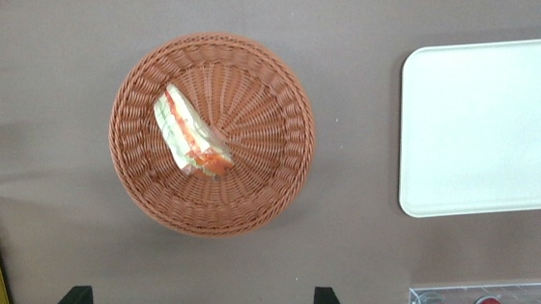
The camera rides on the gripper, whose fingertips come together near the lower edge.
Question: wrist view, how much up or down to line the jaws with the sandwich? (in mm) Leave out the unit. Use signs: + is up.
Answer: 48

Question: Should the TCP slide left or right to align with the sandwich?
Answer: left

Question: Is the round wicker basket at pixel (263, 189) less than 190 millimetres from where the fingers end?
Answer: no

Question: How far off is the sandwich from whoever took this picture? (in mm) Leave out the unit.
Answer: 480

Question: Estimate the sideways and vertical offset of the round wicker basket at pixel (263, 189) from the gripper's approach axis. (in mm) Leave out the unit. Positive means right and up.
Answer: 59, -43

